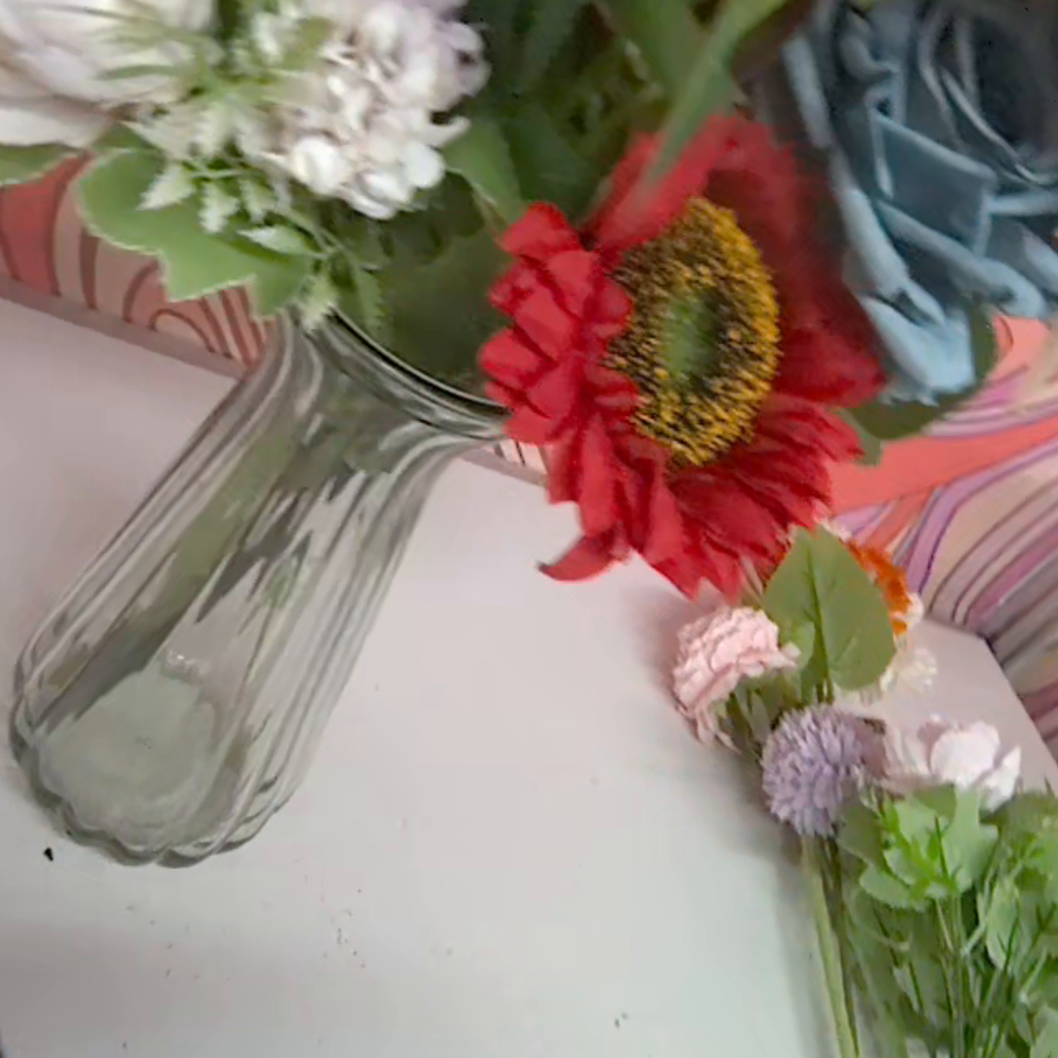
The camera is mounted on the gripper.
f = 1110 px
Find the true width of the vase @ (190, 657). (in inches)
Maybe 3.1 in.

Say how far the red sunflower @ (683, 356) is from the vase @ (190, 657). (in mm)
190 mm

